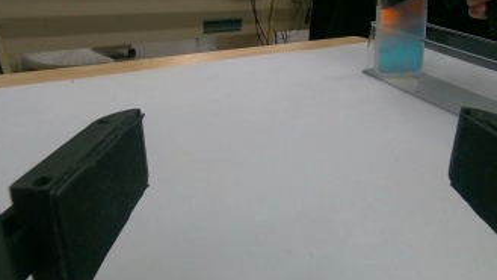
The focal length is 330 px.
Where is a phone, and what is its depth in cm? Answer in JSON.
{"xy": [401, 20], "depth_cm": 44.8}
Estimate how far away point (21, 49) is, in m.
1.201
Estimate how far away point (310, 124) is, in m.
0.331
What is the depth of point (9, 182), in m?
0.221
